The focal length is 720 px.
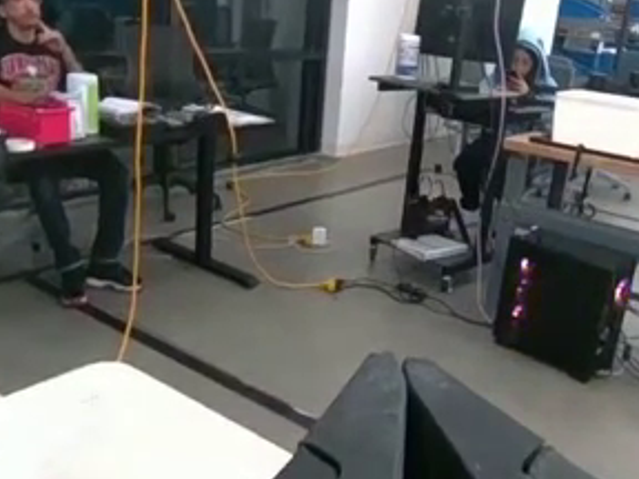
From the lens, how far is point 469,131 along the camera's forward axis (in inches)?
144.05

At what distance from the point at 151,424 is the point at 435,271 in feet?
10.067

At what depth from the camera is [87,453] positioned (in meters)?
0.597

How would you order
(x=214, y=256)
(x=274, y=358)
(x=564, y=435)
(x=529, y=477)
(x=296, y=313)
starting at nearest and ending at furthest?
1. (x=529, y=477)
2. (x=564, y=435)
3. (x=274, y=358)
4. (x=296, y=313)
5. (x=214, y=256)

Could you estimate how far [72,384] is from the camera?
572 mm

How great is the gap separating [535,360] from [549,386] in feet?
0.652

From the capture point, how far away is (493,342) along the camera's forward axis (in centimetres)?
298.4

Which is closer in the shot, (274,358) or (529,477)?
(529,477)

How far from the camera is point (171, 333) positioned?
2.878 meters

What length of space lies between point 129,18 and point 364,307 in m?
2.111

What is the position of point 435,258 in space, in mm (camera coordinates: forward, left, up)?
(3360, -549, -89)

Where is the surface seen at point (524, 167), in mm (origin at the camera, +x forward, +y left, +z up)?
(3199, -920, 321)

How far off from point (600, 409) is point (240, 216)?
232.7 centimetres

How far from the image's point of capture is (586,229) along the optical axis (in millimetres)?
2914

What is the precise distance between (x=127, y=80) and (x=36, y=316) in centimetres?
130.9

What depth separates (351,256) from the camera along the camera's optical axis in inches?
147.65

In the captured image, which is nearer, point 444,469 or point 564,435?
point 444,469

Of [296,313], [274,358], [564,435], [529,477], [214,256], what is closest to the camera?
[529,477]

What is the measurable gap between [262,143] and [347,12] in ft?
3.484

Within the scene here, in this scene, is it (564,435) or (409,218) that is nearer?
(564,435)

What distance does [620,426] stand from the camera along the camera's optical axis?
244.0 cm

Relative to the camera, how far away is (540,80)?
3.297m

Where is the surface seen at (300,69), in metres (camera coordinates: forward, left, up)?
(5.110, 0.127, 1.193)
